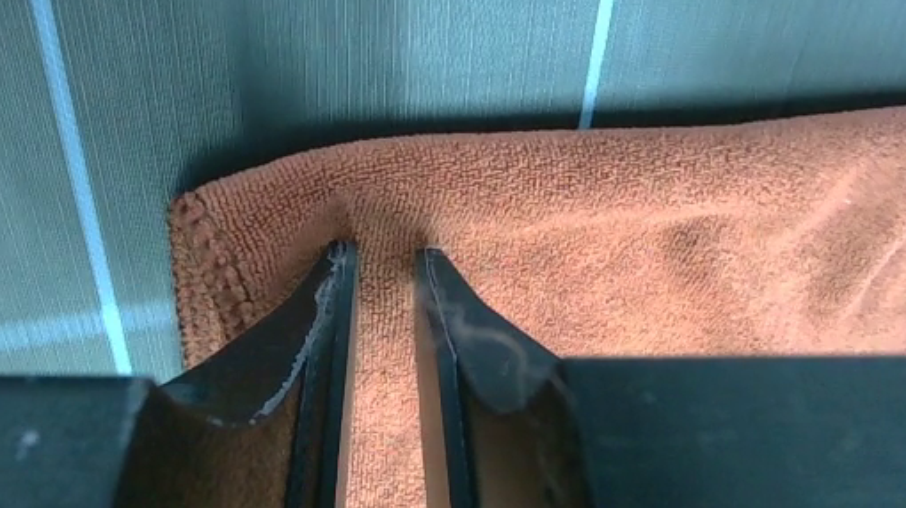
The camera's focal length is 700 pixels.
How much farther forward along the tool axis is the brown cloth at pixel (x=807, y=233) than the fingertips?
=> 2.1 cm.
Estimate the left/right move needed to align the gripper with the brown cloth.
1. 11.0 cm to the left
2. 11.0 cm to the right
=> 2.
